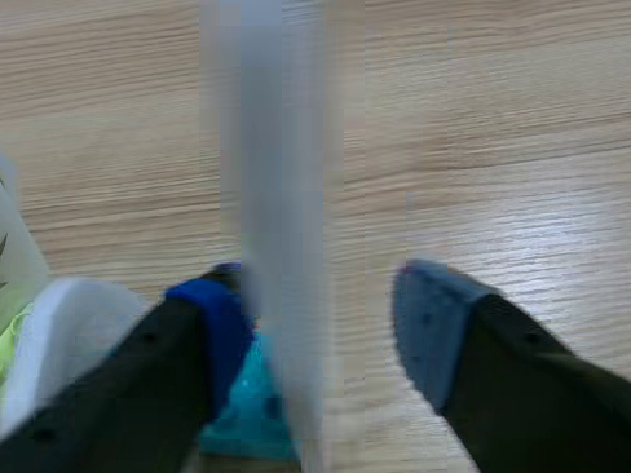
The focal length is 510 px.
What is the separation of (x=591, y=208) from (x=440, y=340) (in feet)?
0.34

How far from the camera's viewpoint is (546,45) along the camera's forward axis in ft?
0.82

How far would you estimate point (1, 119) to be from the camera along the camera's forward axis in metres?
0.25

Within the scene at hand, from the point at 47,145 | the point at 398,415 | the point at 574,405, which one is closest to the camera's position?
the point at 574,405

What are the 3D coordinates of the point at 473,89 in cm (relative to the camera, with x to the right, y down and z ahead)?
(7.1, -6.6, 23.5)

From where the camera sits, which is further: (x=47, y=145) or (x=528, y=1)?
(x=528, y=1)

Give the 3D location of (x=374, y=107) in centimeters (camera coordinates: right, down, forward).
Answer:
(2.6, -5.8, 23.3)

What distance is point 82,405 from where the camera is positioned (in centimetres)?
7.6

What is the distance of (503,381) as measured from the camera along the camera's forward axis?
0.333 ft

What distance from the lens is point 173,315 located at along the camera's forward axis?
10.5cm

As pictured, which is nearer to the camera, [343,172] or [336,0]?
[343,172]

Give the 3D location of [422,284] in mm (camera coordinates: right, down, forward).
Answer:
(27, 13, 132)

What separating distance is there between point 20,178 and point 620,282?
246 millimetres

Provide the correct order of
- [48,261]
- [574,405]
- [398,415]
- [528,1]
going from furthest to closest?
[528,1]
[48,261]
[398,415]
[574,405]

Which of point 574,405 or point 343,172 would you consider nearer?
point 574,405

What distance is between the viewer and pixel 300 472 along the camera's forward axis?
144mm

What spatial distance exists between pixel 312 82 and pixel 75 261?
0.444ft

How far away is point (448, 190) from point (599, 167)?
59 millimetres

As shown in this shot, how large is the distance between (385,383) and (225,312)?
0.07 meters

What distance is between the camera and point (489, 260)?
0.597 feet

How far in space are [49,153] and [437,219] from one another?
0.584ft

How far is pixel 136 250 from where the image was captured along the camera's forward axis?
196 millimetres

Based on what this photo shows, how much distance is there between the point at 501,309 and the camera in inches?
4.38
